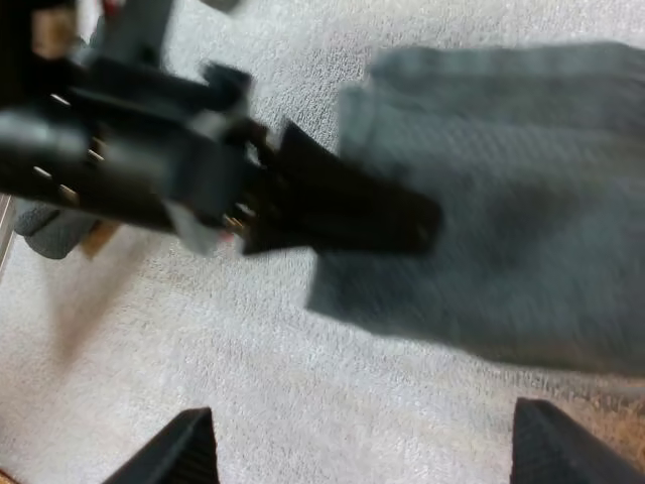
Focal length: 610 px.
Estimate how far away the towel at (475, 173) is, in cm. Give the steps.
Actual size ≈ 16.9 cm
Opposite edges: (475, 48), (475, 355)
Apparent size = 355 − 48 = 307 px
Distance from the camera = focal length × actual size / apparent size = 610 × 16.9 / 307 = 33.6 cm
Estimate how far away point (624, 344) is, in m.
0.276
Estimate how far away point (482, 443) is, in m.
0.311
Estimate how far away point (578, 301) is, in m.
0.288
